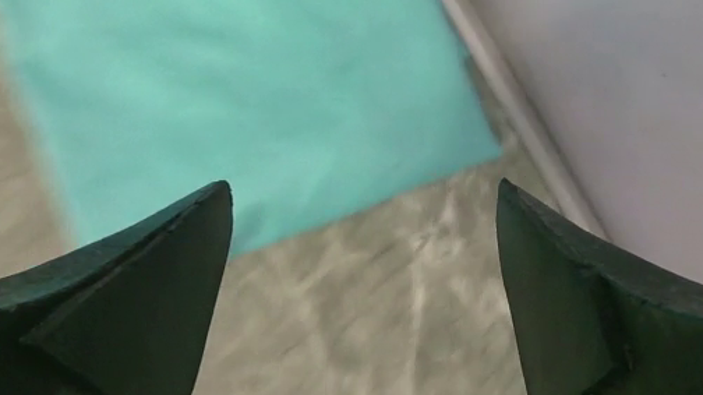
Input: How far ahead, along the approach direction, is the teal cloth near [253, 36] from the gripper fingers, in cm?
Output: around 14 centimetres
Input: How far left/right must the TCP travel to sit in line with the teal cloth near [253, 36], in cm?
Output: 6 centimetres to the left
